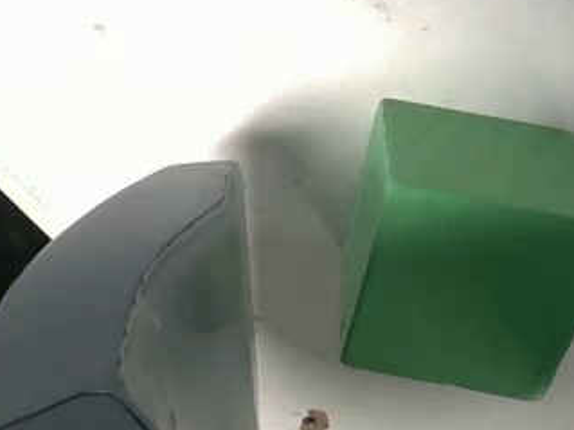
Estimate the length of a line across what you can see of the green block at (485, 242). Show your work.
Real size: about 5.4 cm
Edge pixels: (458, 386), (508, 121)
Apparent size = sqrt((508 - 458)^2 + (386 - 121)^2) = 270 px
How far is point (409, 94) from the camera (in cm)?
14.6
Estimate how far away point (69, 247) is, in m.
0.10
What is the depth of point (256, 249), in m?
0.17
